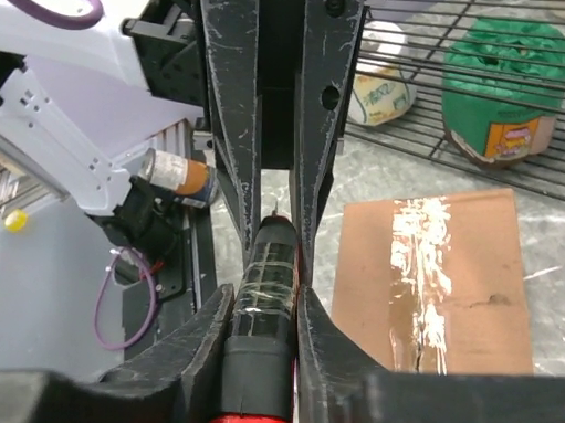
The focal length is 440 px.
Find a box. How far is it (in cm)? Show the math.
Pixel: (431, 298)
Endpoints: (333, 299), (521, 280)
Size in pixels = sqrt((521 - 333)^2 + (299 - 280)^2) = 189 px
True size: about 15.8 cm
Distance = focal length * true size / size in pixels = 440 * 15.8 / 189 = 36.8 cm
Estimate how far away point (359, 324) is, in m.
0.39
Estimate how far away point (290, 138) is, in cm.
21.8
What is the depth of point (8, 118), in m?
0.43
